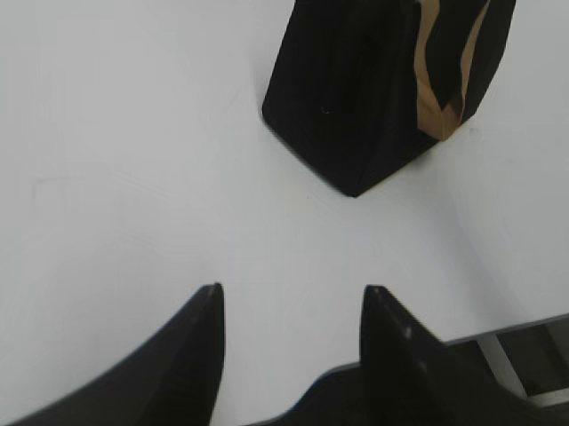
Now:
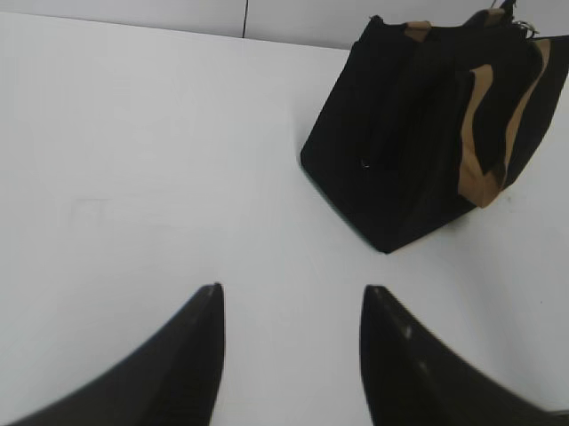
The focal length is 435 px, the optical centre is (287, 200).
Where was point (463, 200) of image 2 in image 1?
[424, 134]
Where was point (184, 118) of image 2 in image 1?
[136, 82]
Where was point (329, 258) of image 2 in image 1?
[299, 208]
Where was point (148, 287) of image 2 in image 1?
[121, 259]
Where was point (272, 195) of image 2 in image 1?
[236, 152]
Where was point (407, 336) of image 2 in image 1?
on the gripper
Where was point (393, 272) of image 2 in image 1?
[363, 216]
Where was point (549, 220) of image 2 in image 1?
[512, 145]
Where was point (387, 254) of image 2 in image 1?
[355, 197]
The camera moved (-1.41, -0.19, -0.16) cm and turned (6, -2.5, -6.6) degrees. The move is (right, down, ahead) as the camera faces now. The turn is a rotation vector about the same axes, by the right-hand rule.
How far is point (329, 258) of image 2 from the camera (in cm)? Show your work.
In image 1: (299, 208)
Lens distortion: small
With the camera's turn undone = (299, 208) rotated by (-6, 2.5, 6.6) degrees = (315, 256)
Shift in x = 315 − 329 = -14 px
Pixels from centre = 315 − 287 = 28 px
Depth = (focal length × move right − pixels from centre × move ahead) ÷ shift = (435 × (-1.41) − 28 × (-0.16)) ÷ (-14) = (-613.35 − (-4.48)) ÷ (-14) = -608.87 ÷ (-14) = 43.5 cm
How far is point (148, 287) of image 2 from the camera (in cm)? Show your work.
In image 1: (121, 259)
Lens distortion: small
With the camera's turn undone = (121, 259) rotated by (-6, 2.5, 6.6) degrees = (131, 286)
Shift in x = 131 − 148 = -17 px
Pixels from centre = 131 − 287 = -156 px
Depth = (focal length × move right − pixels from centre × move ahead) ÷ shift = (435 × (-1.41) − (-156) × (-0.16)) ÷ (-17) = (-613.35 − 24.96) ÷ (-17) = -638.31 ÷ (-17) = 37.5 cm
